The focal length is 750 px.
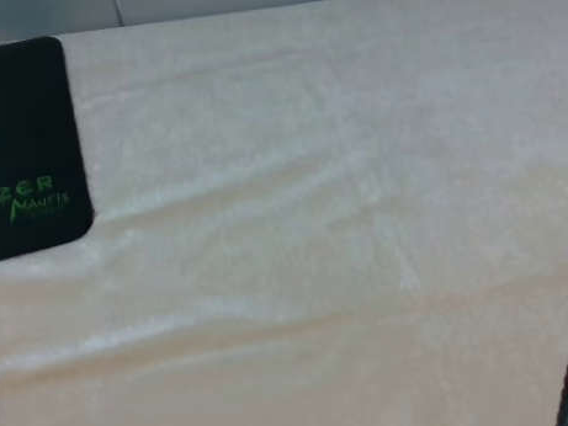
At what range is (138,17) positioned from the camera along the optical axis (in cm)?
66.0

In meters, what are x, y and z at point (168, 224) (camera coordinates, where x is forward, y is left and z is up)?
(0.497, 0.077, -0.008)

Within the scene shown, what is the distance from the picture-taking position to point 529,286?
0.45 meters

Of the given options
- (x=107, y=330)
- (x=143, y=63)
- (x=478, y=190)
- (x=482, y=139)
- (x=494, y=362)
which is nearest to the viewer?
(x=494, y=362)

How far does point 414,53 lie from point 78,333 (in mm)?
345

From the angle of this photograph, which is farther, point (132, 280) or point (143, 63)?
point (143, 63)

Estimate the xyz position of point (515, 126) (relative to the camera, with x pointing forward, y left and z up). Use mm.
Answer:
(544, -163, 61)

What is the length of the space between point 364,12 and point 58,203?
0.31 m

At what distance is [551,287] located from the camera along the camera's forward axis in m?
0.45

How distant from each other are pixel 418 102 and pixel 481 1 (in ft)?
0.48

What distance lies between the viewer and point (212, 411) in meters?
0.40

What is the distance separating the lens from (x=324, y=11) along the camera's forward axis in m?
0.66

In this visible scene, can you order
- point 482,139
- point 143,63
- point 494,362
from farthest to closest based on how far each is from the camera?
point 143,63 → point 482,139 → point 494,362

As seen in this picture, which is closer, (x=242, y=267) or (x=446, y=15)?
(x=242, y=267)

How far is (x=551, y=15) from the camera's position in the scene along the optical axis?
2.081 feet

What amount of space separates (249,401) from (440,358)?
0.11 metres

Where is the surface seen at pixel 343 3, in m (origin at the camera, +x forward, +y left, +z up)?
(0.666, -0.051, 0.183)

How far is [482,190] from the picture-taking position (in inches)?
19.81

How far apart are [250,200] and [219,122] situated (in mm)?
86

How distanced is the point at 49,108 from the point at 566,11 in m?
0.43

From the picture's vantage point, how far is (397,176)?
516 mm

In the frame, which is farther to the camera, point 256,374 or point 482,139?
point 482,139

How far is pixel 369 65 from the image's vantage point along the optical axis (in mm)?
602
